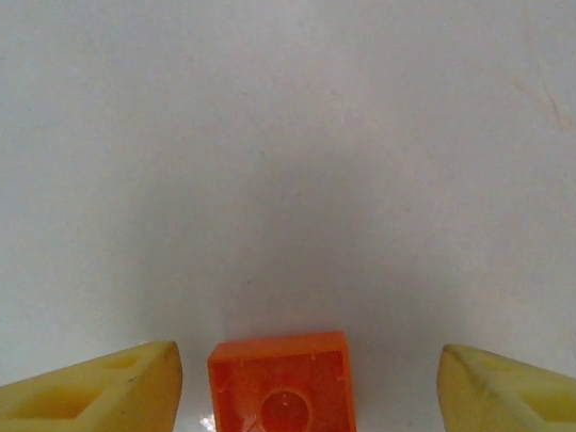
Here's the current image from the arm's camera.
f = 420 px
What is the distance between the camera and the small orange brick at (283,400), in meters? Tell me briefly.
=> The z-distance from the camera to the small orange brick at (283,400) is 0.097 meters.
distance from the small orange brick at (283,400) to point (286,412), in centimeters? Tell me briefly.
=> Going straight from the small orange brick at (283,400) to point (286,412) covers 0.3 centimeters.
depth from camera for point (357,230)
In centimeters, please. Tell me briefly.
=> Point (357,230) has a depth from the camera of 10.4 centimeters.
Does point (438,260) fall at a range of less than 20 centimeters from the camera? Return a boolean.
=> True
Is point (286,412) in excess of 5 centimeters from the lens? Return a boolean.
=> True
